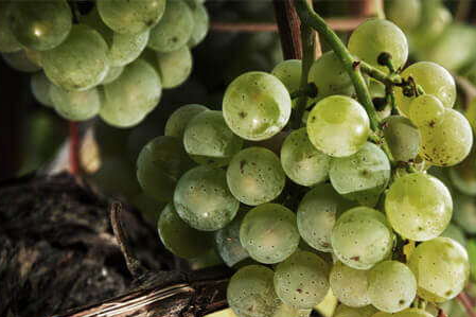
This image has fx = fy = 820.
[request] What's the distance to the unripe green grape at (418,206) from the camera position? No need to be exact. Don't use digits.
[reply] Six inches.
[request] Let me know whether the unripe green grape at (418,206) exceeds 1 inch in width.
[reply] No.
